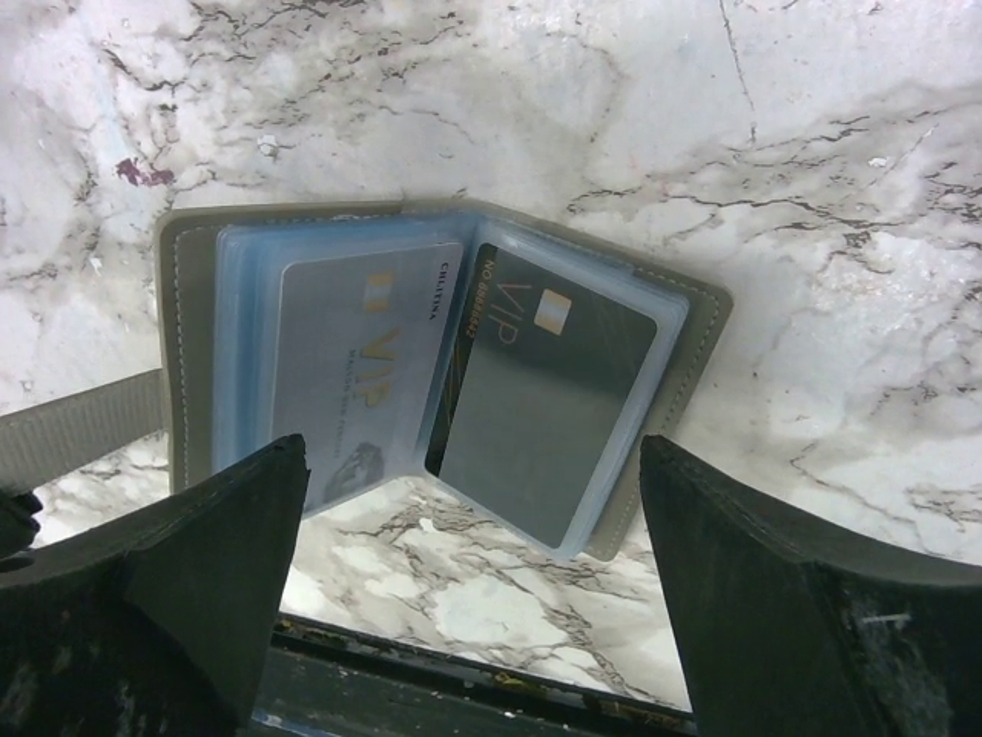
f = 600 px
<question>To put the card holder seen at (200,241) at the image centre by sliding the object itself, should it move left or right? Format: JSON</question>
<answer>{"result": "right"}</answer>
<question>A mislabeled point sits on the silver-grey credit card seen at (362,318) although it was supposed to mark the dark card seen at (550,353). Is the mistake an offset to the right or left? Format: JSON</question>
<answer>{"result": "left"}</answer>
<question>If this image were split down the middle into two tiles, which tile would lack the part of the card holder seen at (200,241), right or left? Format: JSON</question>
<answer>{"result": "right"}</answer>
